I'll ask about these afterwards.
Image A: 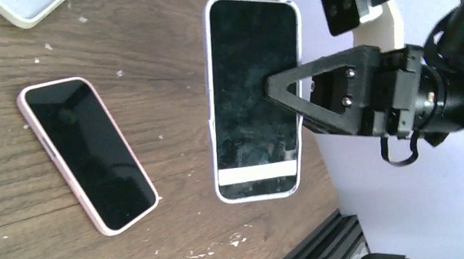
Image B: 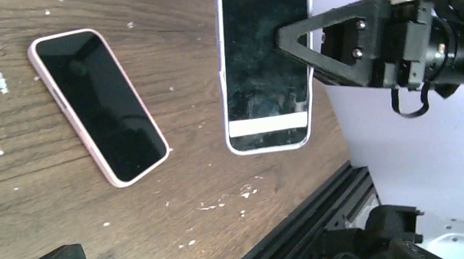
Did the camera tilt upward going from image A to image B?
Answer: no
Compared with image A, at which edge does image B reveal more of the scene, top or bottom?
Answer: bottom
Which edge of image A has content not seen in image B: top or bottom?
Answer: top
